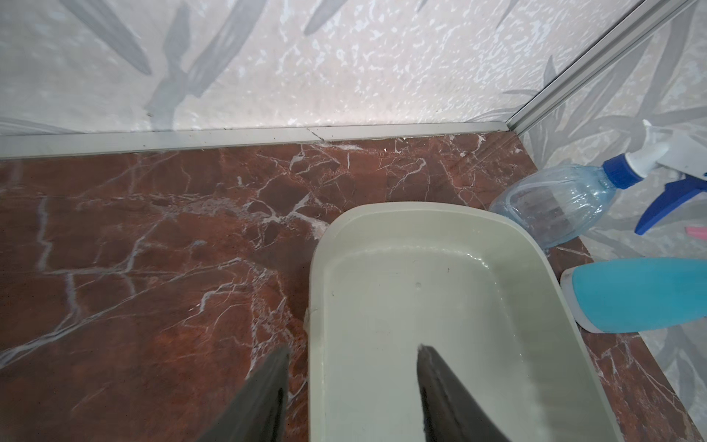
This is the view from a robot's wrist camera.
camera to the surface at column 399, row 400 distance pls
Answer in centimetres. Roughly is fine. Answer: About 21 centimetres
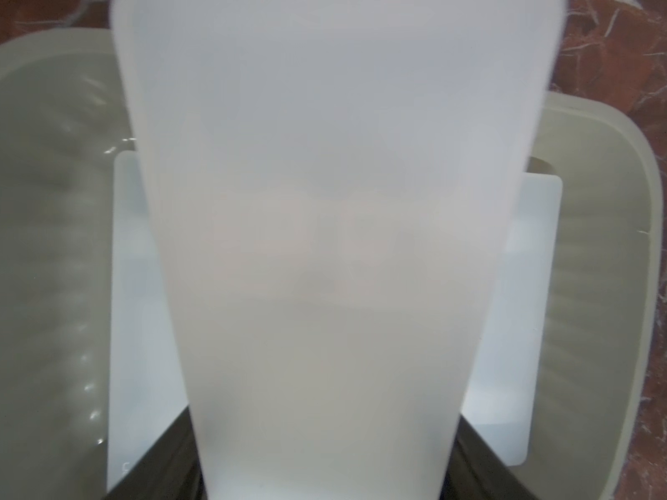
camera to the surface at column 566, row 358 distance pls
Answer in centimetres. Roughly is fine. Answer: About 21 centimetres
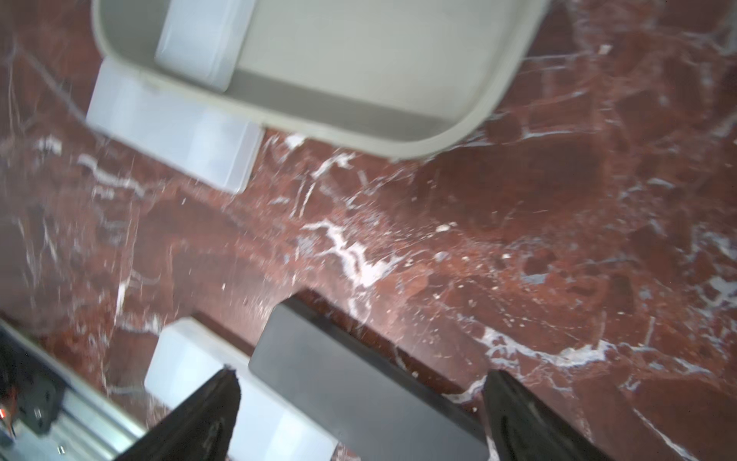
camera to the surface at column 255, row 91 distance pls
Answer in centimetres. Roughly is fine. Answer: About 25 centimetres
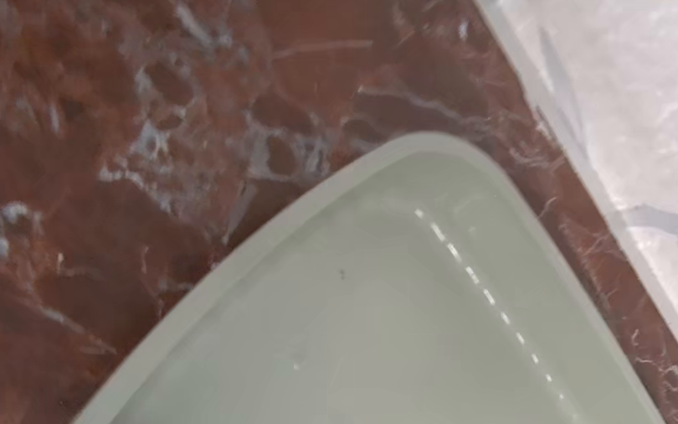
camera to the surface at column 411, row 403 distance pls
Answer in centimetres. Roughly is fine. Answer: About 31 centimetres
